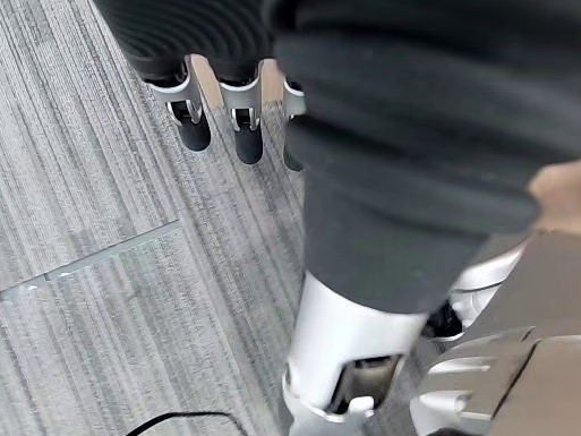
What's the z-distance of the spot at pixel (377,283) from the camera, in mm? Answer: 63 millimetres
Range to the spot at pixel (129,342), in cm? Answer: 53.5 centimetres
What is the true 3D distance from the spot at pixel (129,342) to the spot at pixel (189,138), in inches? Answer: 18.9 inches
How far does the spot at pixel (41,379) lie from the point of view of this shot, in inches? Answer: 20.2 inches
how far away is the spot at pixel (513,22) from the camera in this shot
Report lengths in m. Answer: 0.044 metres
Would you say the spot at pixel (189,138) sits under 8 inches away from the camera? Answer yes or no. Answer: yes
